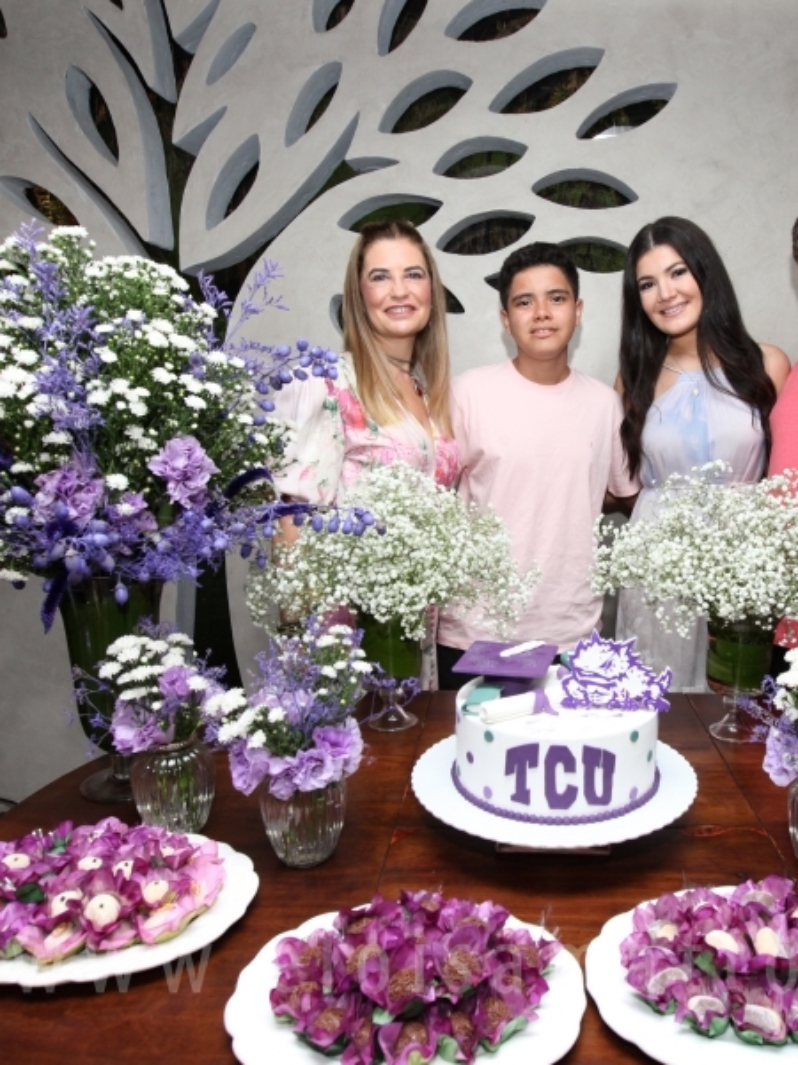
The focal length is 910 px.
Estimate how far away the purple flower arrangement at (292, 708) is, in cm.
132.9
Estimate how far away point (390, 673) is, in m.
2.008
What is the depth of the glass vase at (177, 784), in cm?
145.4
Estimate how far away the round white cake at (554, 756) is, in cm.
140.6
